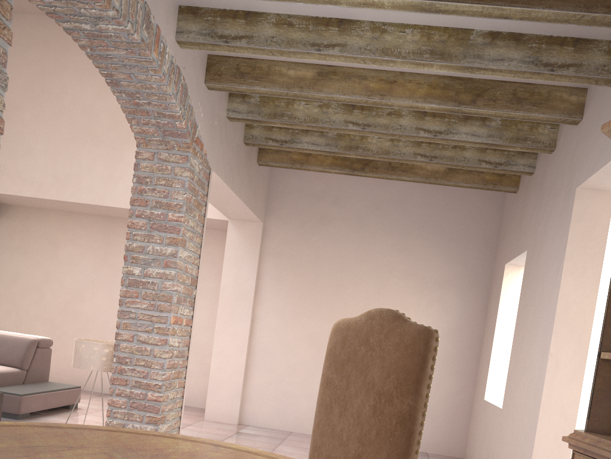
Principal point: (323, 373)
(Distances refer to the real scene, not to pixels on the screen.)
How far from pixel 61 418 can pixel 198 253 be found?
2.27 m

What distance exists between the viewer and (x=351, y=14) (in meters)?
3.02

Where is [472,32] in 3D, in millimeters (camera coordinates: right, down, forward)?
(829, -1897, 3008)

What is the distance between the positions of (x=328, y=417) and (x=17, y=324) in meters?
6.44

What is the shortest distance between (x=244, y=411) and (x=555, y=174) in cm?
386

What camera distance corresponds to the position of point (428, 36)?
9.95 feet

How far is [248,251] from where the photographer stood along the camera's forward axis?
594 centimetres

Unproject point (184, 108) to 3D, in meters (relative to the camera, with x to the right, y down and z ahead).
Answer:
(-0.89, -1.70, 3.46)

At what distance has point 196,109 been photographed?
3642 millimetres

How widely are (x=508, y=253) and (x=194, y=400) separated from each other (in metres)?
4.09

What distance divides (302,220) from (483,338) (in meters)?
2.33

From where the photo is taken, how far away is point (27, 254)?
700 centimetres

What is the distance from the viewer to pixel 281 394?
606 cm

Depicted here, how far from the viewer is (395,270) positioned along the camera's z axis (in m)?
5.86

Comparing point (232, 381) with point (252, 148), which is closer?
point (252, 148)

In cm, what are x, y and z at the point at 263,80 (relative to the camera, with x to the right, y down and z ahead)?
(-41, -199, 367)

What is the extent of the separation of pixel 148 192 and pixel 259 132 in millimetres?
1501

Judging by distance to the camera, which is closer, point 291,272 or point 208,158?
point 208,158

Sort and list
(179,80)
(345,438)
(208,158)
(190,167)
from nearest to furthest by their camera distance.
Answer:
(345,438)
(179,80)
(190,167)
(208,158)

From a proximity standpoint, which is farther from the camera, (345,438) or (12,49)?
(12,49)

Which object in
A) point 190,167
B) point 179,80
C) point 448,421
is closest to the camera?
point 179,80

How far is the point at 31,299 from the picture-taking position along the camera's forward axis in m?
7.02

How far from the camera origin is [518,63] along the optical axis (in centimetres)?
299
